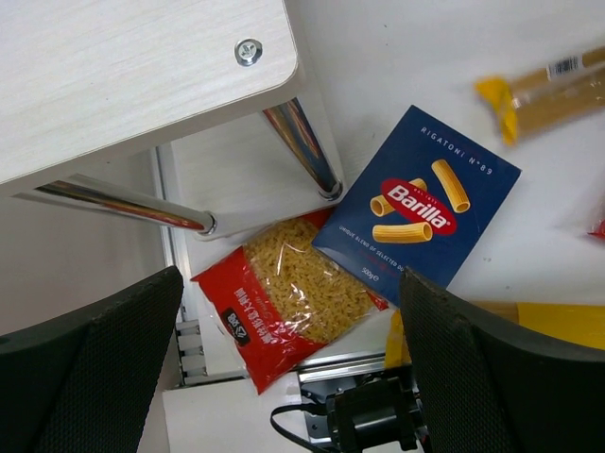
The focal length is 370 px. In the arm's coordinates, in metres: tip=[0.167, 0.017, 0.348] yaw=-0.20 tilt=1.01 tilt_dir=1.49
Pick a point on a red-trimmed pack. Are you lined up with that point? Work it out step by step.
Red-trimmed pack: at (293, 302)
Where the gripper would land, going straight down: (343, 273)
Gap right in the picture ~ -0.066 m
Gap up in the picture ~ -0.034 m
Picture right, in the arm's axes = (cos(yaw), sin(yaw)) = (cos(-0.20), sin(-0.20)) = (0.980, -0.199)
Picture up, in the arm's axes = (-sin(yaw), cos(yaw)) = (0.199, 0.980)
Move = gap right * picture right + gap up * picture up = -0.066 * (0.980, -0.199) + (-0.034) * (0.199, 0.980) = (-0.071, -0.020) m
Goal = tip + move = (0.167, 0.017) + (-0.071, -0.020) = (0.096, -0.003) m
Distance to move = sqrt((-0.071)**2 + (-0.020)**2) = 0.074 m
Lined up (within 0.02 m)? 0.074 >= 0.02, so no
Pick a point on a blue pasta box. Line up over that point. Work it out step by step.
Blue pasta box: at (415, 219)
Where the gripper would land, going straight down: (343, 273)
Gap right in the picture ~ 0.074 m
Gap up in the picture ~ 0.056 m
Picture right, in the arm's axes = (cos(yaw), sin(yaw)) = (cos(-0.20), sin(-0.20)) = (0.980, -0.199)
Picture up, in the arm's axes = (-sin(yaw), cos(yaw)) = (0.199, 0.980)
Move = gap right * picture right + gap up * picture up = 0.074 * (0.980, -0.199) + 0.056 * (0.199, 0.980) = (0.084, 0.040) m
Goal = tip + move = (0.167, 0.017) + (0.084, 0.040) = (0.251, 0.057) m
Distance to move = sqrt(0.084**2 + 0.040**2) = 0.093 m
Lined up already (within 0.02 m)? 0.093 >= 0.02, so no
